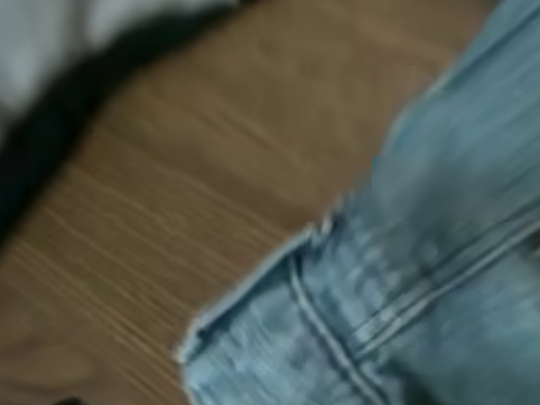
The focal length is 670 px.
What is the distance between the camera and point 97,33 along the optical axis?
239mm

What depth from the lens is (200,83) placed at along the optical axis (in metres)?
0.247

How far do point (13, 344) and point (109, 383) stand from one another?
0.174ft

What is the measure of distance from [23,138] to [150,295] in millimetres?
74

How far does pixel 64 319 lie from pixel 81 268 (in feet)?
0.071

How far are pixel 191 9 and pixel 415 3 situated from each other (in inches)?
3.08

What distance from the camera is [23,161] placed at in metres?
0.266

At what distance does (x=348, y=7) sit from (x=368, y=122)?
0.040 meters

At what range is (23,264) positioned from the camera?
28.9 cm

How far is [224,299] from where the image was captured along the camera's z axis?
22.0 cm

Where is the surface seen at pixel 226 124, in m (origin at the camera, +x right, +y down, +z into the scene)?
(-0.014, -0.028, 0.240)

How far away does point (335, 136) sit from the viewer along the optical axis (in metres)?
0.218

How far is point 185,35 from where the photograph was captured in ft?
0.807

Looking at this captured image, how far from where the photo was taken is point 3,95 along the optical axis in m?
0.248

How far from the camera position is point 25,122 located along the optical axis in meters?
0.255

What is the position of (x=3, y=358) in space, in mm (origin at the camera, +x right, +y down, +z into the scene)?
(-108, 64, 292)

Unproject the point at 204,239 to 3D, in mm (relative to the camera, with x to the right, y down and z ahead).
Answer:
(-22, 13, 243)

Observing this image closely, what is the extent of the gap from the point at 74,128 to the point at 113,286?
63 mm
